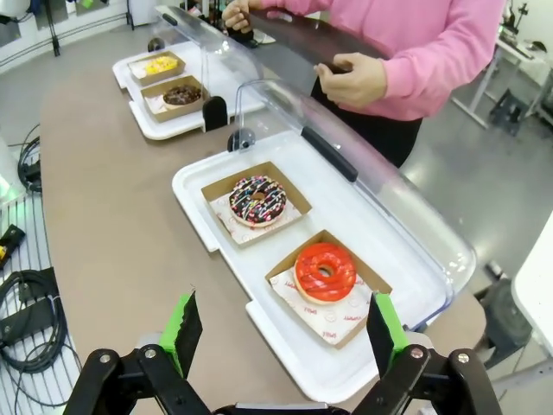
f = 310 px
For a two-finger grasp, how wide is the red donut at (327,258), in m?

0.089

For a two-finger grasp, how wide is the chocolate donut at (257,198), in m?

0.090

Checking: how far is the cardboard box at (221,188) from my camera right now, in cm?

53.1

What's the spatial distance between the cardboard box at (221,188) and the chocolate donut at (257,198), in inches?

2.7

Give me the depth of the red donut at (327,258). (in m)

0.451

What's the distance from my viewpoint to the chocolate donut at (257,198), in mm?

515

